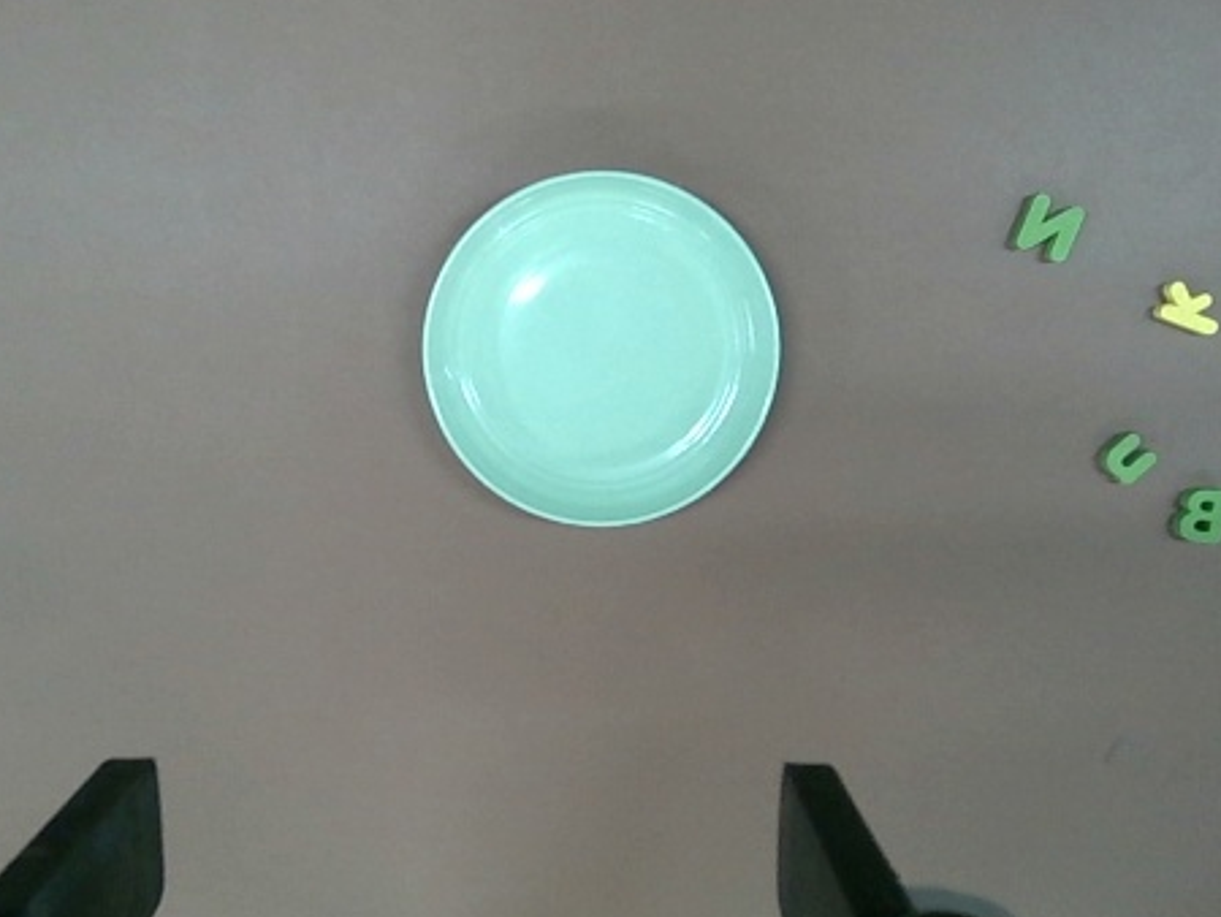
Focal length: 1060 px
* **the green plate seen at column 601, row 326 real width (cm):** 19.8
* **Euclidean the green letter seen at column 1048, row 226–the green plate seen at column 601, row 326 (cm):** 25.6
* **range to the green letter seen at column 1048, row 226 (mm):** 586
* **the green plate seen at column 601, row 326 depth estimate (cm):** 60.8
